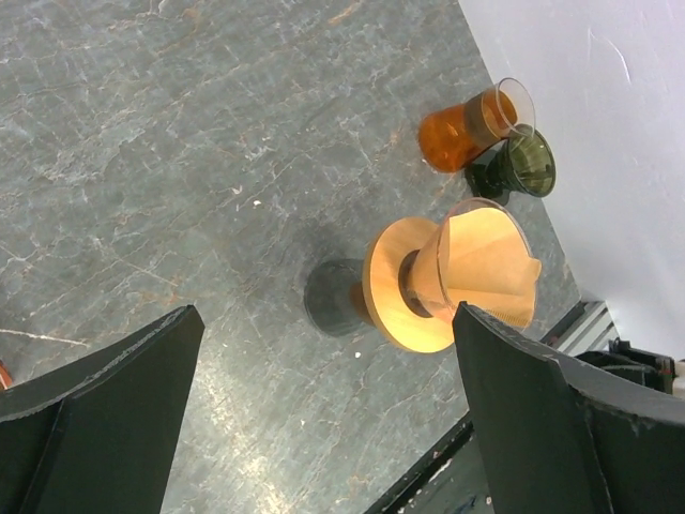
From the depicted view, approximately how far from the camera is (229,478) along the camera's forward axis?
0.43 metres

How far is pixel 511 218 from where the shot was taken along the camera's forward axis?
382 millimetres

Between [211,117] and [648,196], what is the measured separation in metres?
0.66

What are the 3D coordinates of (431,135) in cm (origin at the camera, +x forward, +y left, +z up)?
(63.6, -12.2, 16.6)

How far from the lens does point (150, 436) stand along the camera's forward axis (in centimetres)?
10.6

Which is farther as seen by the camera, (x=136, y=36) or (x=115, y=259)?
(x=136, y=36)

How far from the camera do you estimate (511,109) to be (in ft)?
1.97

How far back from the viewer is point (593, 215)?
79.6 centimetres

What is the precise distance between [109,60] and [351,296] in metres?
0.34

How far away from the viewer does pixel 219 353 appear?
1.448ft

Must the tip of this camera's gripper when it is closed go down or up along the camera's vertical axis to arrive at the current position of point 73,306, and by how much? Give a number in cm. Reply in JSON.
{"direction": "down", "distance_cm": 2.3}

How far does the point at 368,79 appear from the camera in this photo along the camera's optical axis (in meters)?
0.62

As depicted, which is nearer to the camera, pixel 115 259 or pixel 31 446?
pixel 31 446

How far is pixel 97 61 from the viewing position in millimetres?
426

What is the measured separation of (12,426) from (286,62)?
54.9 centimetres

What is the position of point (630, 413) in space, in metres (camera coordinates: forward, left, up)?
(0.067, -0.042, -0.023)

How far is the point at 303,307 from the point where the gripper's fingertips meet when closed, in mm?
356

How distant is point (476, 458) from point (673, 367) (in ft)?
0.97

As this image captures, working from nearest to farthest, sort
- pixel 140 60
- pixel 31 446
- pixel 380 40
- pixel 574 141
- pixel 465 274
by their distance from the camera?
pixel 31 446, pixel 465 274, pixel 140 60, pixel 380 40, pixel 574 141

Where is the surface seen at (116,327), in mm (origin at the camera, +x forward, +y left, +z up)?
(395, 197, -61)

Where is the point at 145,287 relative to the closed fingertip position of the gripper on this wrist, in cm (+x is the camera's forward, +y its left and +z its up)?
(26.5, 17.4, -0.9)

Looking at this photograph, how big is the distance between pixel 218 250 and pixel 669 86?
25.77 inches

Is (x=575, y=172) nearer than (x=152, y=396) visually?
No

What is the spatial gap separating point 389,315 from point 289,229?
0.582ft

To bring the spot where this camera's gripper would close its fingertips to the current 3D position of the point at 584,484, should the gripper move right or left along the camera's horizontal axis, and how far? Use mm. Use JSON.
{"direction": "right", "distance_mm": 44}

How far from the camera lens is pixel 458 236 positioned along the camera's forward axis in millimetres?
348

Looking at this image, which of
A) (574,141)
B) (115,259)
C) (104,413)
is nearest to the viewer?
(104,413)
